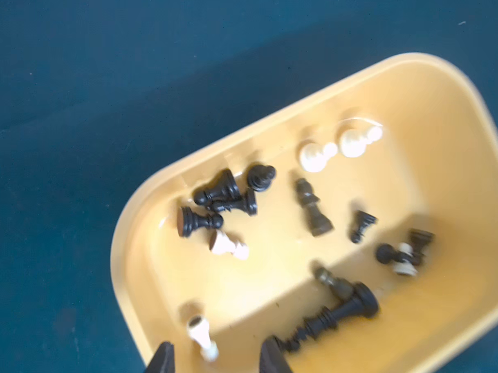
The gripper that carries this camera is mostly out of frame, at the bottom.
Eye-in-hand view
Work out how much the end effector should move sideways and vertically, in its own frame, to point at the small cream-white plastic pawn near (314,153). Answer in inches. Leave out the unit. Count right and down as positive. [2.9, -1.1]
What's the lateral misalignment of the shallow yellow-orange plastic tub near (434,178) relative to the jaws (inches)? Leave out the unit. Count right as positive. 6.5
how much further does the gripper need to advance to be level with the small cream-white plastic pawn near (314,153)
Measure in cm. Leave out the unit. 14.3
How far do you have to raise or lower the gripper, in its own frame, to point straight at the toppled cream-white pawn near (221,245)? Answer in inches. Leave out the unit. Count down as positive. 0.9
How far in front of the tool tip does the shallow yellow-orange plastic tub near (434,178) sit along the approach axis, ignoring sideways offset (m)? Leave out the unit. 0.132
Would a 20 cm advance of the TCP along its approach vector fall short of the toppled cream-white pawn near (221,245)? nope
